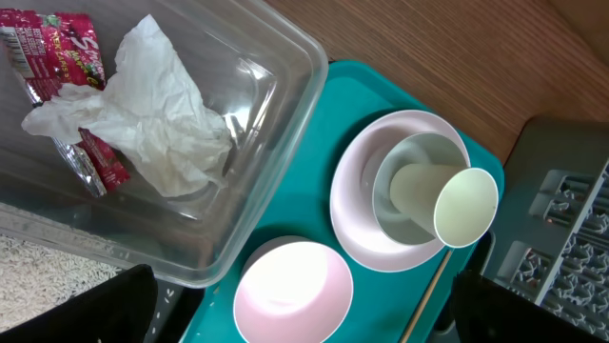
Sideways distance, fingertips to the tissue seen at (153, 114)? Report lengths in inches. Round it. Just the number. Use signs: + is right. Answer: -5
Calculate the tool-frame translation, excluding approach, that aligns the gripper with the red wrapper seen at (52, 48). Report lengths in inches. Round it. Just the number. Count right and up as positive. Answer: [-7, 2]
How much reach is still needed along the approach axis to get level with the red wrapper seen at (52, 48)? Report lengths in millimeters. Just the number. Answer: 162
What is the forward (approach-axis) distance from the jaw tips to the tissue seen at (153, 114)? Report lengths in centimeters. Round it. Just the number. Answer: 17
